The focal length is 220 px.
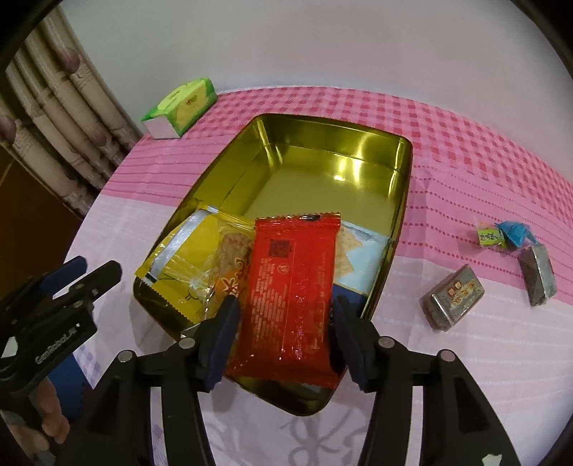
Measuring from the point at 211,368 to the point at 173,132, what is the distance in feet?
1.309

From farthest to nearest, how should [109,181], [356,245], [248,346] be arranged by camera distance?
[109,181] → [356,245] → [248,346]

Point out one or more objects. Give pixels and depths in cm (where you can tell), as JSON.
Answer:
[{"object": "red packet", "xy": [292, 296], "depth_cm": 12.3}, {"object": "yellow packet", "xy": [182, 273], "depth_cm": 15.5}, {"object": "gold tin", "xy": [402, 179]}, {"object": "grey wrapped block", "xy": [453, 301], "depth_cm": 12.3}, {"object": "green tissue box", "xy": [180, 108], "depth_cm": 30.4}, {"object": "pale blue cracker pack", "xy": [362, 258], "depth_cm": 14.3}]

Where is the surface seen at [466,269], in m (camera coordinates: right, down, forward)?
(0.141, 0.021, 0.129)

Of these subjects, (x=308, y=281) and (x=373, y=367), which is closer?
(x=373, y=367)

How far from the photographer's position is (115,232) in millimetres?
265

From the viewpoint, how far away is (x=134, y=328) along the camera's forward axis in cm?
18.9

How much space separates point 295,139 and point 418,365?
0.244m

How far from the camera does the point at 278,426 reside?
0.127 metres

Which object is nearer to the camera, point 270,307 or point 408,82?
point 270,307

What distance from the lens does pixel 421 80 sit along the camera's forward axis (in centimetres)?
22.7

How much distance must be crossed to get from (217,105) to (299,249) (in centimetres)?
38.6

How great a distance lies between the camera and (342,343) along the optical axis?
9.0 centimetres

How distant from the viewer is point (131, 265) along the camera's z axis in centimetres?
22.8

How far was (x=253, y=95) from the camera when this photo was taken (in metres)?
0.352

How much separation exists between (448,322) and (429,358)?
0.275 ft

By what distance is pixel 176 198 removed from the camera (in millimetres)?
260

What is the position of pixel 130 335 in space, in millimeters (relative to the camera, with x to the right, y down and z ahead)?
(-178, 106, 186)
